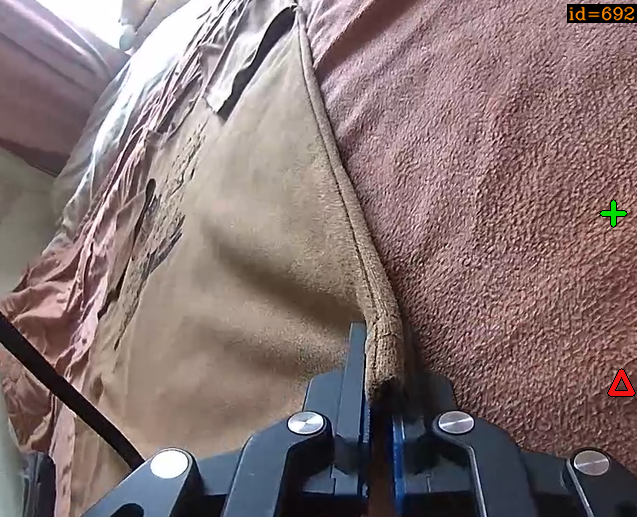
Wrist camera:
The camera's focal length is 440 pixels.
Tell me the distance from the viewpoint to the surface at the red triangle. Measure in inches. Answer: 3.5
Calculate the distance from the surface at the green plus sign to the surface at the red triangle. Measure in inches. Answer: 1.9
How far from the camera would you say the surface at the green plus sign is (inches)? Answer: 4.2
